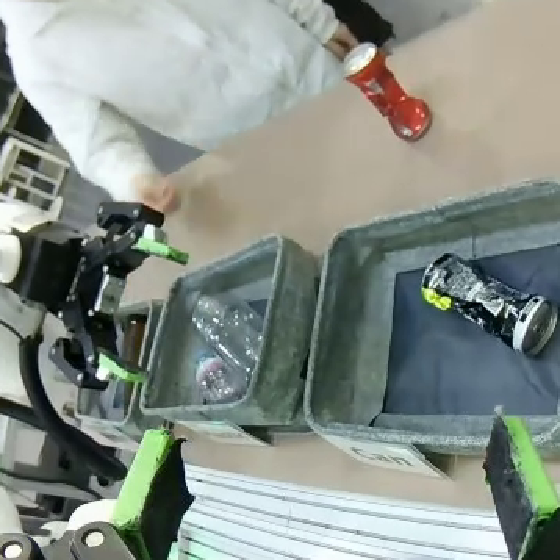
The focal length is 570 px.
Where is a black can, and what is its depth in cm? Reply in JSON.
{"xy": [523, 319], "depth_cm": 45.8}
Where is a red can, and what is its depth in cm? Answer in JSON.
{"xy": [366, 69], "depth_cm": 61.1}
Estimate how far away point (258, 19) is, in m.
1.057
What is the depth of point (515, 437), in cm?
12.1
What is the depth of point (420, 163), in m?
0.674
